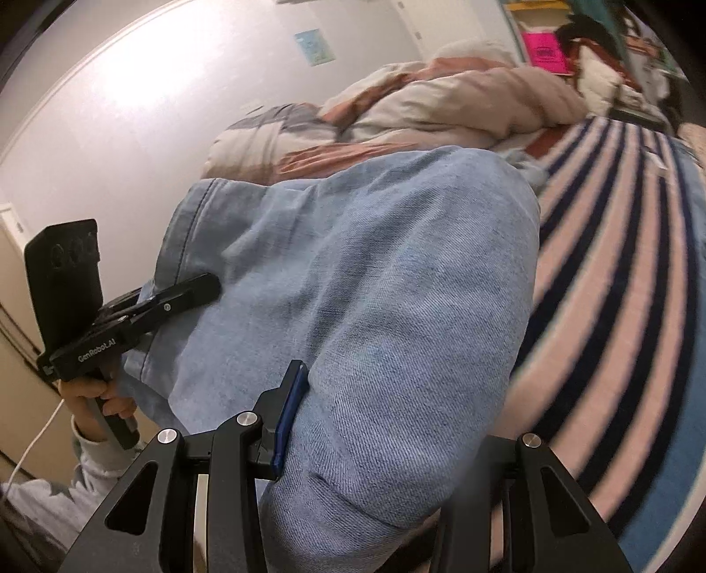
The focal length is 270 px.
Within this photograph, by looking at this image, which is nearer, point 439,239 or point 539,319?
point 439,239

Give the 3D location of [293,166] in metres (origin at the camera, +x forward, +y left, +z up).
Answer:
(0.491, 0.106, 0.267)

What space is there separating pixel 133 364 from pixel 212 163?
0.56m

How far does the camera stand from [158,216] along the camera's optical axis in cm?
171.1

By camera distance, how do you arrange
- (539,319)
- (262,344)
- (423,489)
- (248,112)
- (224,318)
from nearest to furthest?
(423,489), (262,344), (224,318), (539,319), (248,112)

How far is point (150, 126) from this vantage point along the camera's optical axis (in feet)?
4.46

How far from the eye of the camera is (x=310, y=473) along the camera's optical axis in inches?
2.51

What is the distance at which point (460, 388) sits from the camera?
6.4 cm

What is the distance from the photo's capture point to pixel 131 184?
1478 millimetres

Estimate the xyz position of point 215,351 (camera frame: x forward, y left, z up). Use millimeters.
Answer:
(149, 79, -31)

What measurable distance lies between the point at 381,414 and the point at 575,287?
1.045 ft

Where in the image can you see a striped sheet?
(618,265)

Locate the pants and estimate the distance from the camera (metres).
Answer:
[375, 287], 0.092 metres

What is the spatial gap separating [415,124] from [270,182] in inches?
14.85

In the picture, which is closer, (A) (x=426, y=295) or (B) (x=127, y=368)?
(A) (x=426, y=295)

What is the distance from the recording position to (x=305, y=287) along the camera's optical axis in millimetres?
130

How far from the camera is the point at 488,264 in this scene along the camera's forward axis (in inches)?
3.01

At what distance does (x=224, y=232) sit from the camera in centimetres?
17.0

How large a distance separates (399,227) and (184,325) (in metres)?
0.15
